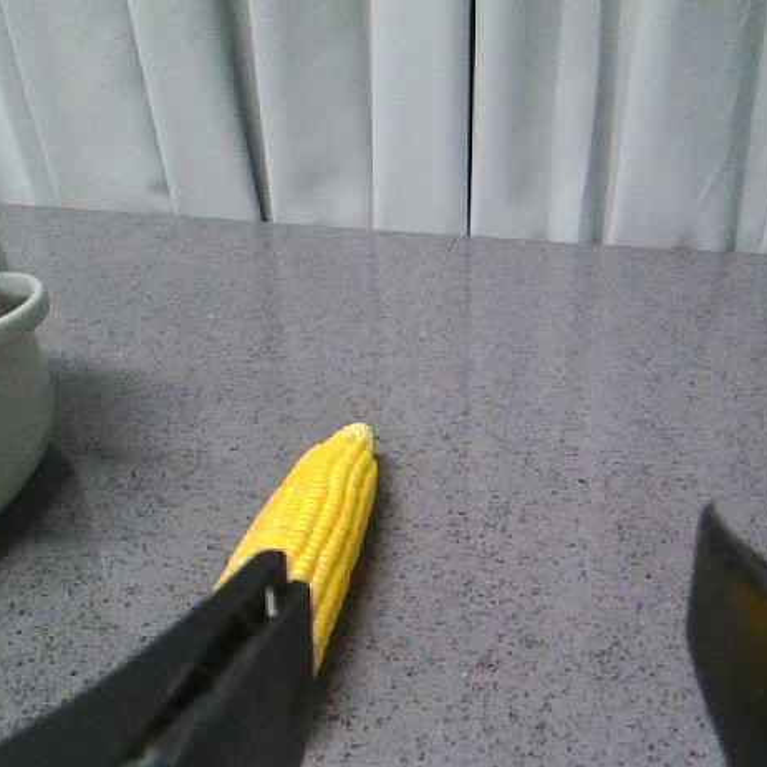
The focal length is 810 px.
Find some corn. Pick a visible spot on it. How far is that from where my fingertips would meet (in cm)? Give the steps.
Where the fingertips would meet: pixel (501, 602), depth ≈ 11.7 cm
Corn: pixel (313, 520), depth ≈ 34.9 cm
Ahead = object depth − fingertip depth = 34.9 − 11.7 = 23.2 cm
Right of the fingertips ≈ -7.4 cm
Down from the fingertips ≈ 2.9 cm
Straight-line distance = √(ahead² + right² + down²) = √(23.2² + (-7.4)² + 2.9²) = 24.5 cm
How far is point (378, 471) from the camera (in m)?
0.45
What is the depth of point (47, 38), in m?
0.72
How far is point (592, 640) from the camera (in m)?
0.35
